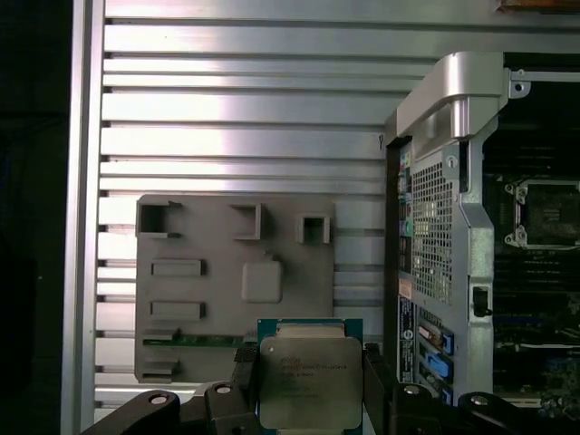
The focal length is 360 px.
The distance from the camera to the surface at x=130, y=393 is 39.9 centimeters.
The picture puts the surface at x=566, y=388 at a depth of 38.3 centimeters.
The scene depth at the cpu at x=308, y=375 is 14.8 centimeters.
The segment joining the surface at x=361, y=246 and the cpu at x=308, y=375 has a length of 27.1 centimeters.
The scene depth at the surface at x=555, y=207 is 38.4 centimeters.
The picture puts the surface at x=121, y=312 at a depth of 40.5 centimeters.
The scene depth at the surface at x=58, y=397 is 123.4 centimeters.
